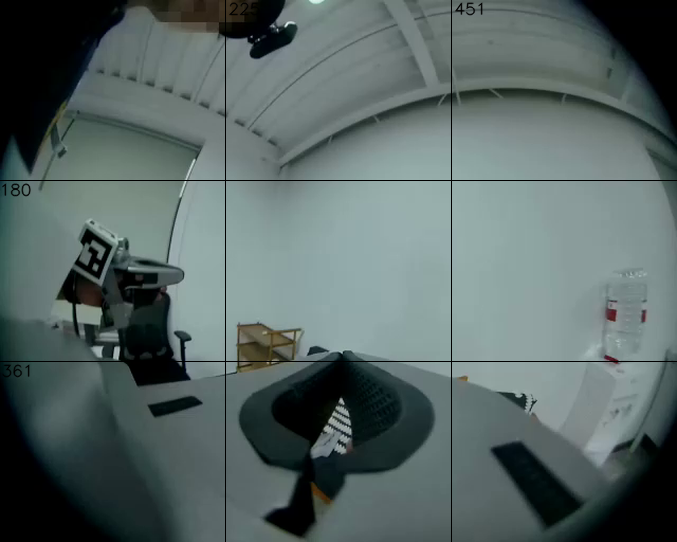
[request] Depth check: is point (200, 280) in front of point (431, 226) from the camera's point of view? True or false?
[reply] false
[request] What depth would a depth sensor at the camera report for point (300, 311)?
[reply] 1.55 meters
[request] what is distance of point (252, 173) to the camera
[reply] 1.77 meters
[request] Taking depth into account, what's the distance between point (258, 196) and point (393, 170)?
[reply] 1.66 meters
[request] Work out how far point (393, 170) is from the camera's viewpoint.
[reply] 1.16 meters
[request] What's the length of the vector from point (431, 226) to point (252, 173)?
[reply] 2.17 meters
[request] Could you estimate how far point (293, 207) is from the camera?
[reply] 1.84 meters
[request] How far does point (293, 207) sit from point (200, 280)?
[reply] 1.34 meters
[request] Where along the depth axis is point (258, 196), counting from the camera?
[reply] 1.85 meters
